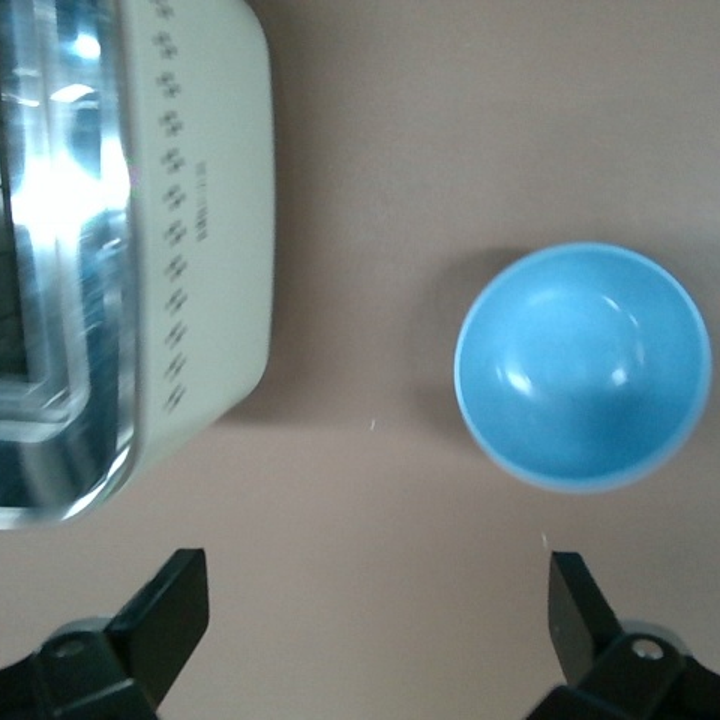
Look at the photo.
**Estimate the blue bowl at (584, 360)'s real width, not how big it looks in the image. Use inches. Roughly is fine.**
The blue bowl at (584, 360): about 5 inches.

